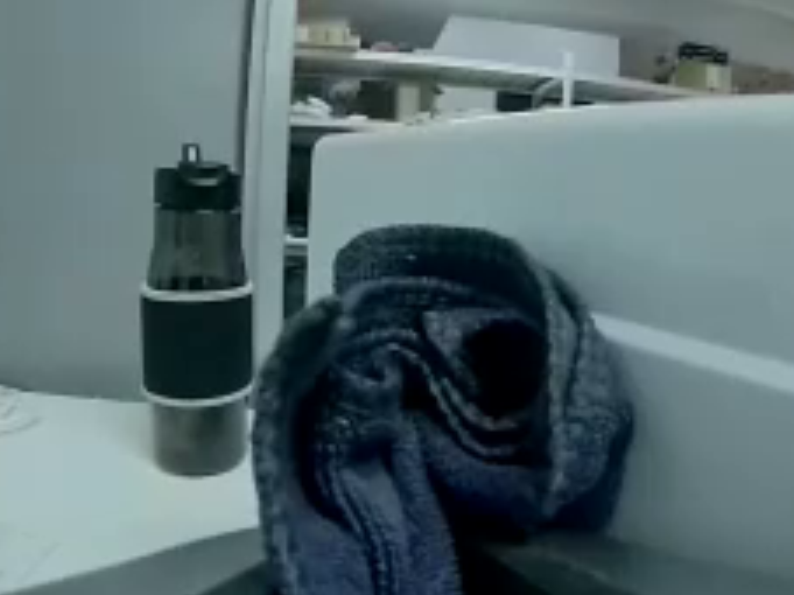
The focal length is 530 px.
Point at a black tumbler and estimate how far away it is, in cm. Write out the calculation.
Pixel: (201, 285)
Edge pixels: (141, 309), (250, 309)
Size in the image = 250 - 141 = 109 px
Actual size ~ 8.6 cm
Distance = focal length * actual size / size in the image = 530 * 8.6 / 109 = 41.8 cm
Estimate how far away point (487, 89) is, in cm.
362.8
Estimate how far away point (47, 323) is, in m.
0.56
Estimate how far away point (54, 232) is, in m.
0.56
